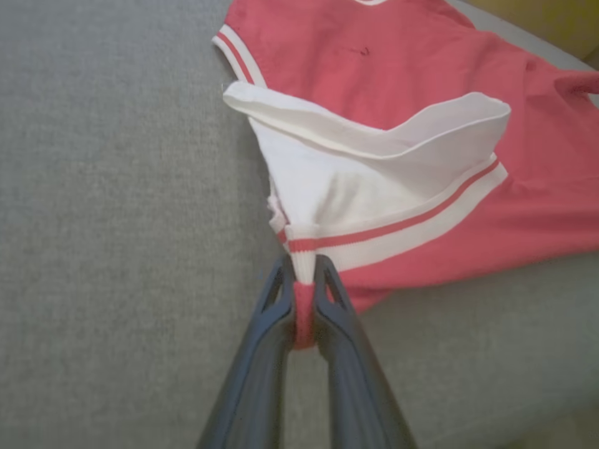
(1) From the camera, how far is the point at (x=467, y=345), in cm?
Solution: About 16.3 cm from the camera.
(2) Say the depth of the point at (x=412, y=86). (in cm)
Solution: 21.2 cm.
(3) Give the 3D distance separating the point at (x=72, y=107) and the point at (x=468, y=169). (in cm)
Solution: 18.9 cm
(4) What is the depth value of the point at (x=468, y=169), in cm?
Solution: Its depth is about 15.5 cm.
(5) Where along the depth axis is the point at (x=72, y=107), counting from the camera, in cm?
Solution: Its depth is about 13.4 cm.
